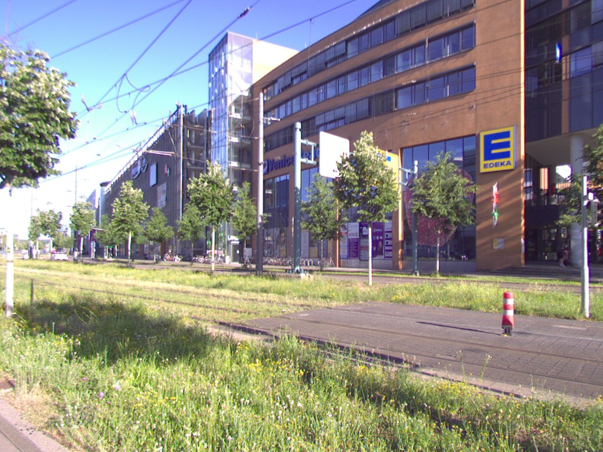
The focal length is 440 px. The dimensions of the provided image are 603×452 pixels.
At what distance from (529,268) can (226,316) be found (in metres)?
25.7

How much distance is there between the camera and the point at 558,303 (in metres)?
12.6

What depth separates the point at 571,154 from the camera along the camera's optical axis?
3752 cm

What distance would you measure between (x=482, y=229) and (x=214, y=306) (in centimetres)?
2517

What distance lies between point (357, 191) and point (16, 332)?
12486mm

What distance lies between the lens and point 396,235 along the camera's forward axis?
125 ft

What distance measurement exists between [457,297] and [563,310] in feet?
10.7

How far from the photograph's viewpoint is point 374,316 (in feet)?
35.9

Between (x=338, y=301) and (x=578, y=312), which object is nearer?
(x=578, y=312)

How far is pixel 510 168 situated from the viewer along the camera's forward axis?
31347 millimetres

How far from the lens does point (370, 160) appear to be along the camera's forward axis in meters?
17.1

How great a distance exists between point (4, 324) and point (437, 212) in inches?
938

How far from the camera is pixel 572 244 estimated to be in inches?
1224

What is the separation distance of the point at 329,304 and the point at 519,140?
24.3 metres

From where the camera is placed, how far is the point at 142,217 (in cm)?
3385

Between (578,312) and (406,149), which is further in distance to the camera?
(406,149)

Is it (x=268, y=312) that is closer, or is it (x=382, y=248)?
(x=268, y=312)

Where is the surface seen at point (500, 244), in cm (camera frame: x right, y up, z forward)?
(1457, -129, 3174)

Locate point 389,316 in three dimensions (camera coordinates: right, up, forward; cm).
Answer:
(228, -228, 1131)

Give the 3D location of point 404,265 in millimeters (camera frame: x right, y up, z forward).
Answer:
(8914, -3315, 37606)

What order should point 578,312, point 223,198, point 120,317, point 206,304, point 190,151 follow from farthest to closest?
point 190,151 → point 223,198 → point 206,304 → point 578,312 → point 120,317

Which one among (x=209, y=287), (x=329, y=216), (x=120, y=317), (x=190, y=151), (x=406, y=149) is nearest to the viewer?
(x=120, y=317)

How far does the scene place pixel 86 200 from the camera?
138 feet
